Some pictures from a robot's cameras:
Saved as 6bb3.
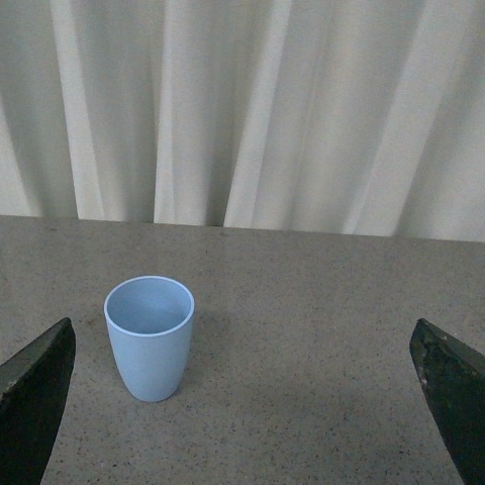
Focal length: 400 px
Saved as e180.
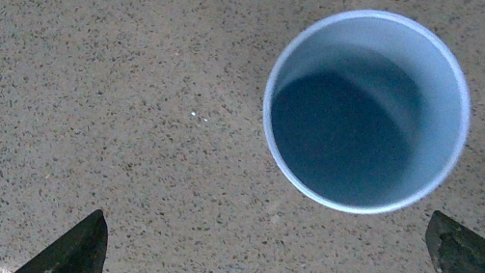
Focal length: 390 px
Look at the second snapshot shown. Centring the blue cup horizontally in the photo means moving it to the left.
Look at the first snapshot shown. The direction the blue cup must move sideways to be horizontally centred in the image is right.
